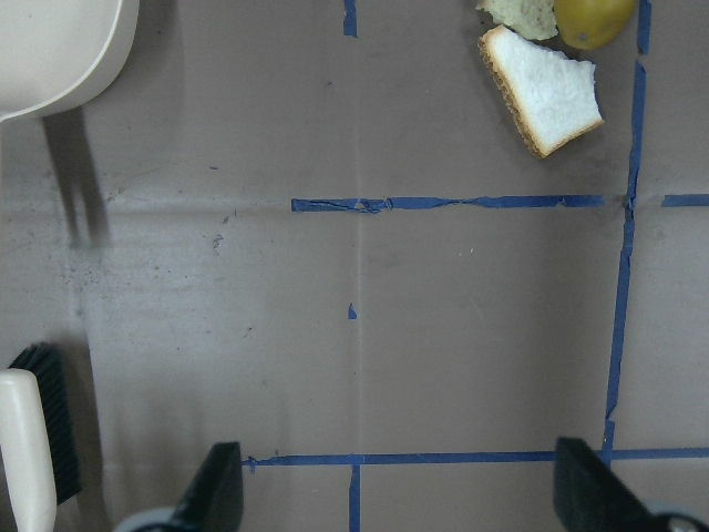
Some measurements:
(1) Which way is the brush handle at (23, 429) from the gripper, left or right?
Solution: left
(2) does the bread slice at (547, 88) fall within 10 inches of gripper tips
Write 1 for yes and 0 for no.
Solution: 0
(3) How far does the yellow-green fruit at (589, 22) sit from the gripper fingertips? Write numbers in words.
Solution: fourteen inches
